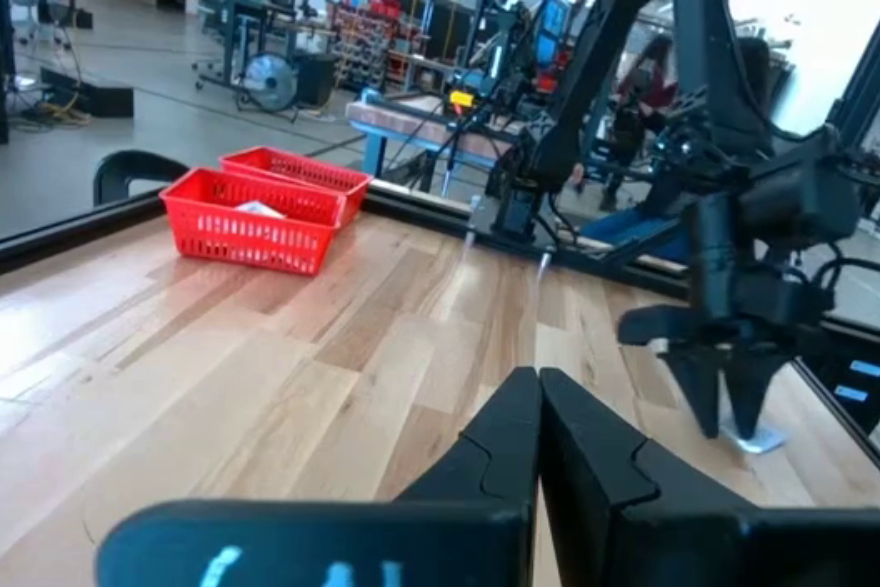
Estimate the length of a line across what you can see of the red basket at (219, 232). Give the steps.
True span ≈ 13.9 cm
Edge pixels: (167, 207), (331, 233)
Apparent span = √((331 - 167)² + (233 - 207)²) = 166 px
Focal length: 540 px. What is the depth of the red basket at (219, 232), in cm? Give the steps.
Depth = focal length · true span / apparent span = 540 · 13.9 / 166 = 45.2 cm
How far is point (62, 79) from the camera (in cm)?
333.3
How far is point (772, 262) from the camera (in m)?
0.422
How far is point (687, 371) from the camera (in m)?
0.443
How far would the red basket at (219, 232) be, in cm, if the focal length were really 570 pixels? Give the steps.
Depth = focal length · true span / apparent span = 570 · 13.9 / 166 = 47.7 cm
